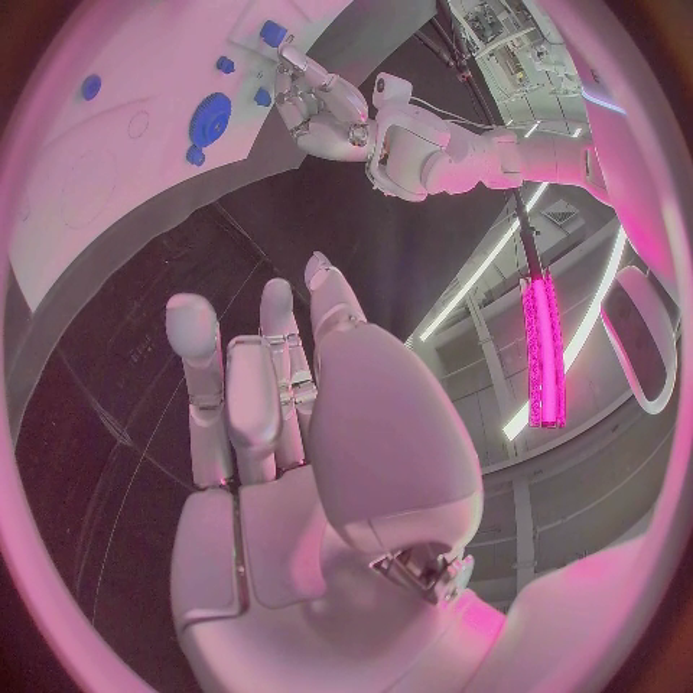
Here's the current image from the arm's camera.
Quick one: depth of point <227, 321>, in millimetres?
722 mm.
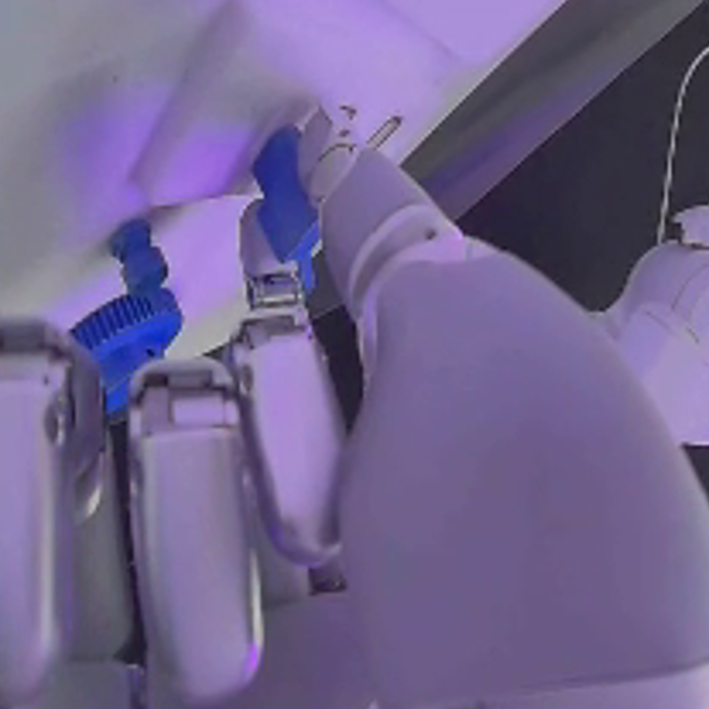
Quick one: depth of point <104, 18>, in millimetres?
65 mm.
